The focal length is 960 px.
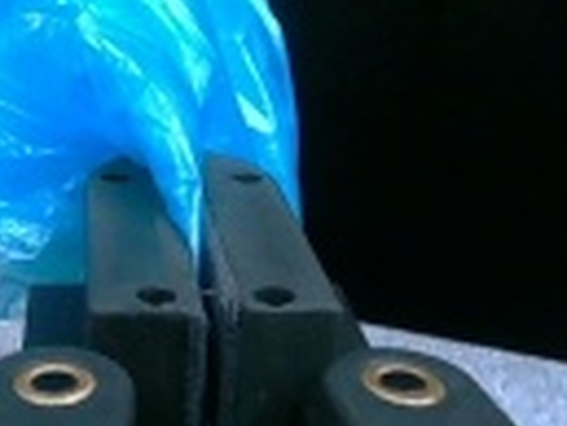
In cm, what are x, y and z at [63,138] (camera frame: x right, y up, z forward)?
(-2.6, 0.9, 11.1)

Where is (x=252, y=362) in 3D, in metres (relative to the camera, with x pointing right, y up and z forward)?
(-0.003, -0.012, 0.080)

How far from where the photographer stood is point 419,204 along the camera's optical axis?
1375 millimetres

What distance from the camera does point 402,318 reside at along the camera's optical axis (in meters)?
1.49

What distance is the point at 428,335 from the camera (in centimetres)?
150.2

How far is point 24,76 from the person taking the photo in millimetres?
110

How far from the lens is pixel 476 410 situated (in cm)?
7.2

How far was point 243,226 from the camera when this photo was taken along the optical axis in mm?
94

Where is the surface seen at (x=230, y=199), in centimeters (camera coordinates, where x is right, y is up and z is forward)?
(-0.6, 0.1, 10.0)

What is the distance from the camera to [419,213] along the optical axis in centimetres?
138.1

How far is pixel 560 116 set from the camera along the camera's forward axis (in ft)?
4.25

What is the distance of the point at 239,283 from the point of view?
82 millimetres
